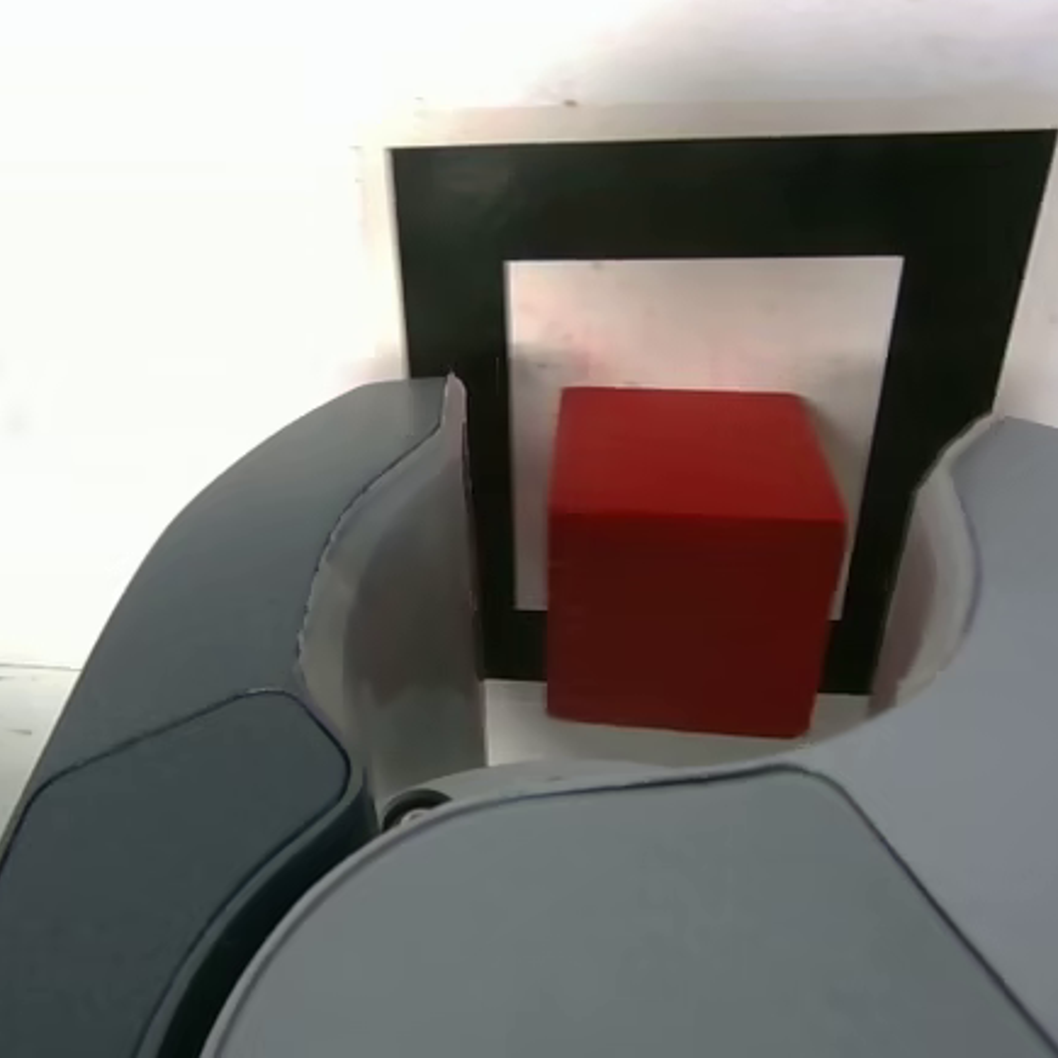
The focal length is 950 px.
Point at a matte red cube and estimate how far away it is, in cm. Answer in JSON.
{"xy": [694, 516], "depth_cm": 12.4}
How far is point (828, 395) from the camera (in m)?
0.158
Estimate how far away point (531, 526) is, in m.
0.178
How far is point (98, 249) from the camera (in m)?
0.163
